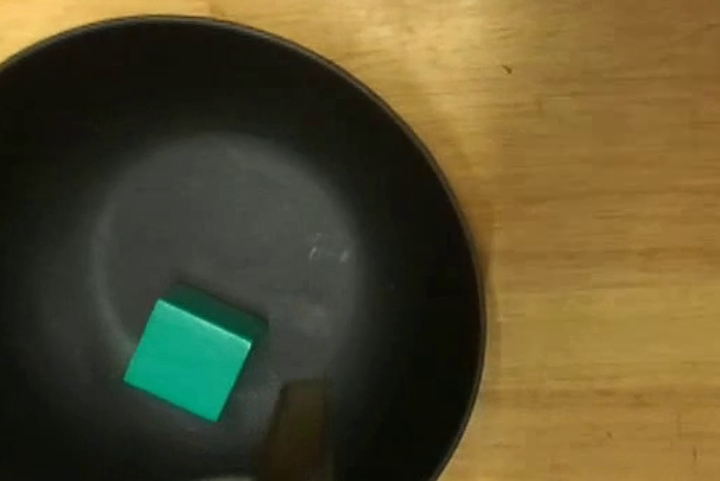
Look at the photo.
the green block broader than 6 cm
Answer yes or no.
No.
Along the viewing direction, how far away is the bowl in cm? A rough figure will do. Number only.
34
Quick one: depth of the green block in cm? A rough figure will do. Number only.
33
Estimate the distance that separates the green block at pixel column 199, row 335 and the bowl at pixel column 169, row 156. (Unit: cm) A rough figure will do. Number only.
6
